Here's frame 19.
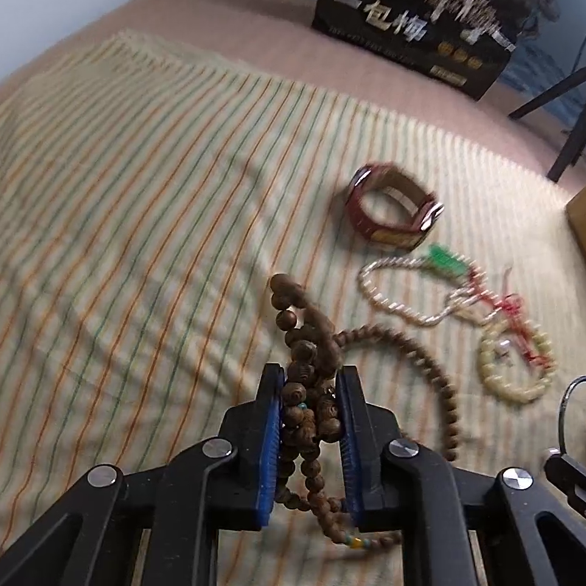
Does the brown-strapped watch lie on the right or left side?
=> right
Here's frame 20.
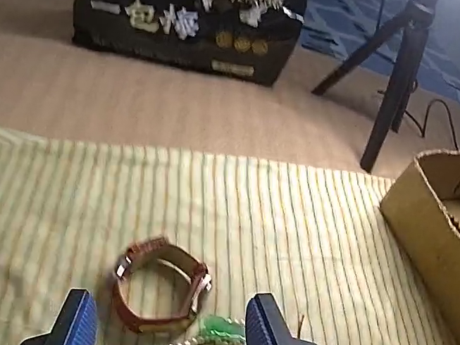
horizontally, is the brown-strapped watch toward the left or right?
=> left
